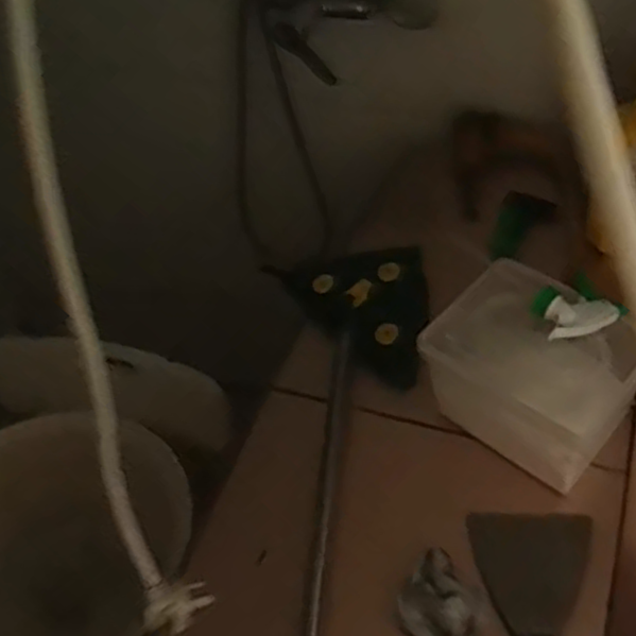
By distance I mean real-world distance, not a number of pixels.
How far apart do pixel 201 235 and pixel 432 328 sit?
0.853 m

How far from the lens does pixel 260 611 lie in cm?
74.0

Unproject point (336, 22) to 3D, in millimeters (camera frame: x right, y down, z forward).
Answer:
(25, -409, 1086)

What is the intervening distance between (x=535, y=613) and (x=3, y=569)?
740 mm

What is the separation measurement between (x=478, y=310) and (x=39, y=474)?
761 millimetres

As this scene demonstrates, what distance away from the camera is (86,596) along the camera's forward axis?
109.3 cm

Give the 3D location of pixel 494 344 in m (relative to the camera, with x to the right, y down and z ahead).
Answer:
(0.168, 0.025, 0.753)

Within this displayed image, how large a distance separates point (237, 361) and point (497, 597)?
1090mm

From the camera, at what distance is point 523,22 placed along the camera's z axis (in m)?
1.040

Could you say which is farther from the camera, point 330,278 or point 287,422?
point 330,278

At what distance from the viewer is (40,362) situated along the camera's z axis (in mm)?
1303

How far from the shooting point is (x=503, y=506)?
773 millimetres

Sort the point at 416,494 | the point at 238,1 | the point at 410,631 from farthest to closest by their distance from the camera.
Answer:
the point at 238,1, the point at 416,494, the point at 410,631

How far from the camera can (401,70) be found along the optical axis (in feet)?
3.742

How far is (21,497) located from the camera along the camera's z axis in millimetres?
1203

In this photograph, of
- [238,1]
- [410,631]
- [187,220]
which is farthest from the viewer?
[187,220]

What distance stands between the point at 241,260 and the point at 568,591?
1041 millimetres

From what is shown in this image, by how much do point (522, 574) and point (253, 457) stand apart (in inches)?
11.33

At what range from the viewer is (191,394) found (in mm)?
1252

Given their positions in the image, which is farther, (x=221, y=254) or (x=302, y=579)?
(x=221, y=254)

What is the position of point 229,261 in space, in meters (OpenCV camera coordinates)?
(-0.173, -0.113, 1.604)

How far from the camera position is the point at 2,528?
1175 mm

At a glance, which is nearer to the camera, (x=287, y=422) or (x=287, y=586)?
(x=287, y=586)
